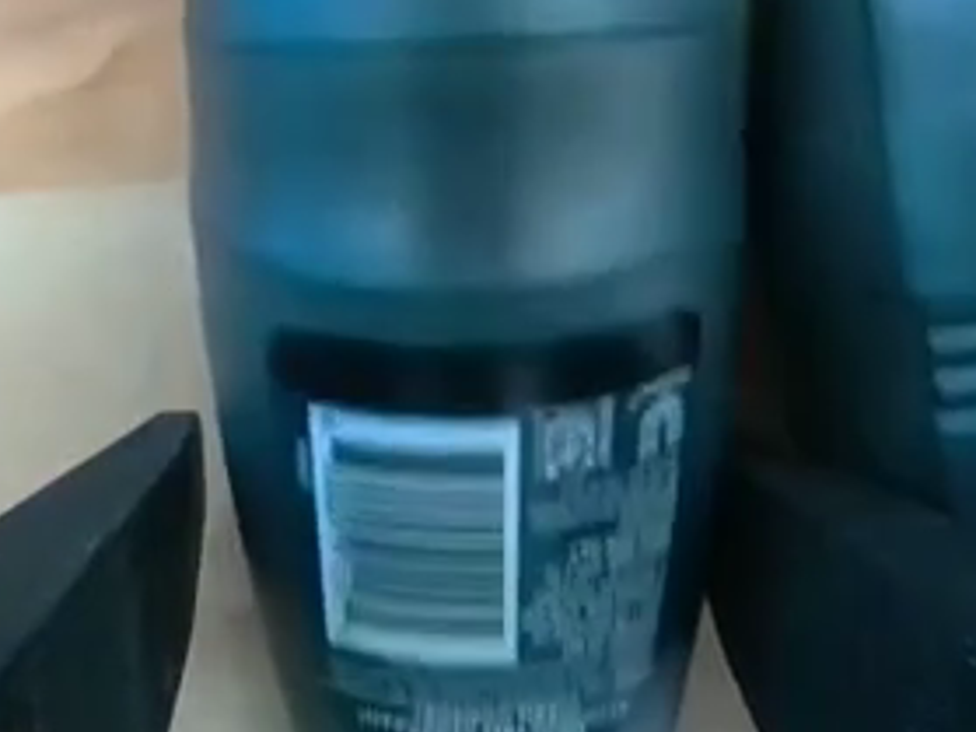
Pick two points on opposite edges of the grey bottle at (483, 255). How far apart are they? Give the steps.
Actual size ≈ 4.3 cm
Endpoints: (197, 255), (739, 255)
Size in pixels = 739 - 197 = 542 px
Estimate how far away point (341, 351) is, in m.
0.083
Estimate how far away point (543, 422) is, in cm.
8.2
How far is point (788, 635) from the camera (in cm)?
8.7
